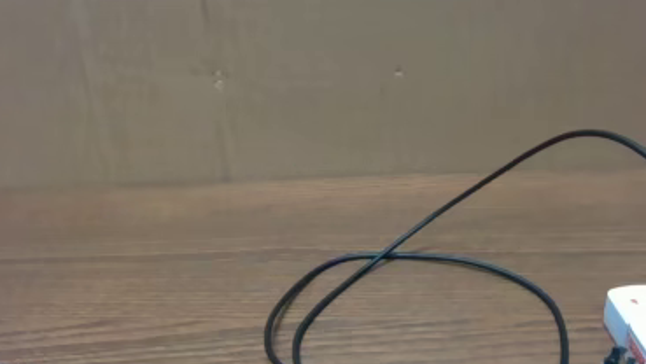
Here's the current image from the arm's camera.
Camera distance of the surface at [477, 13]? Measure in millimeters. Roughly is fine. -> 565 mm.
Give the depth of the surface at [501, 345] relative to the camera. Measure in millimeters. Roughly is fine. -> It's roughly 369 mm from the lens.
Give an estimate of the distance between the surface at [238, 315] and the surface at [265, 349]. Measure in millimeters. Roughly is fine. -> 48 mm
What is the depth value of the surface at [335, 58]? Measure in millimeters. Roughly is fine. -> That's 594 mm.
